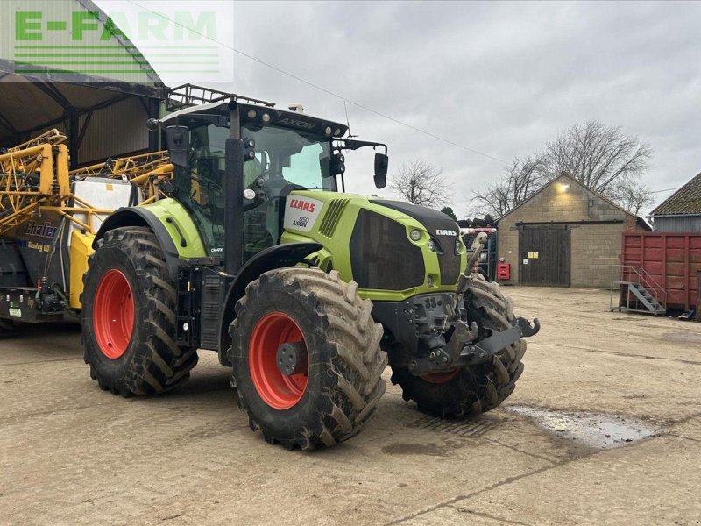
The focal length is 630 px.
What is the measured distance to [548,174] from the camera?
48406mm

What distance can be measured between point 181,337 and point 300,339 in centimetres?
152

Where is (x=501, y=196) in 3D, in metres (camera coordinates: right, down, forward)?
(11.81, -5.17, 48.88)

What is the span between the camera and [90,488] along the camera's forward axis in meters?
3.71

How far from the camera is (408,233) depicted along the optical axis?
4.79m

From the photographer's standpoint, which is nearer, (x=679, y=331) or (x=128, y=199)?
(x=128, y=199)

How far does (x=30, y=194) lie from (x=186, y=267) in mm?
4166

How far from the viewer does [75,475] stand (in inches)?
155

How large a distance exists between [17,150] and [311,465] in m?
7.50

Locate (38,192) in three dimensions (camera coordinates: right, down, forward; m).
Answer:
(-4.29, -0.97, 8.58)

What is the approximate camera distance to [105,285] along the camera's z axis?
6473 mm

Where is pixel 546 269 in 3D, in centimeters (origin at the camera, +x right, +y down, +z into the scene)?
(873, 29, 2788)

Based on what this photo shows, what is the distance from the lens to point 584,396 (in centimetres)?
662

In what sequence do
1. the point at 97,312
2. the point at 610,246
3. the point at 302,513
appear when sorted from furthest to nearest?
the point at 610,246
the point at 97,312
the point at 302,513

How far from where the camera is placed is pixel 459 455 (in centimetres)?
448

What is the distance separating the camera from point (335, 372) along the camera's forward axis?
4.11m

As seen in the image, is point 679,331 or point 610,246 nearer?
point 679,331

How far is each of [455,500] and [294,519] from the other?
94cm

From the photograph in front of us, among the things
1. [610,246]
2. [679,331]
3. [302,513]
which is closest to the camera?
[302,513]

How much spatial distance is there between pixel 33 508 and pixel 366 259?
108 inches

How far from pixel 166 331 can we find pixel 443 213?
2.69 metres

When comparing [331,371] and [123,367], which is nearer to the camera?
[331,371]

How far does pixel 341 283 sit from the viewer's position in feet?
14.3
